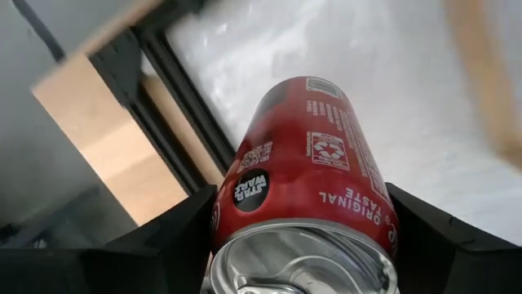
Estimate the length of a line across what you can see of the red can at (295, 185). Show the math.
Actual size ~ 5.3 cm
Endpoints: (222, 185), (385, 185)
Size in pixels = 385 - 222 = 163 px
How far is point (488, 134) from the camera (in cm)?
24.6
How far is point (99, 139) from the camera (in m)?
0.322
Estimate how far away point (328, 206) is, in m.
0.069
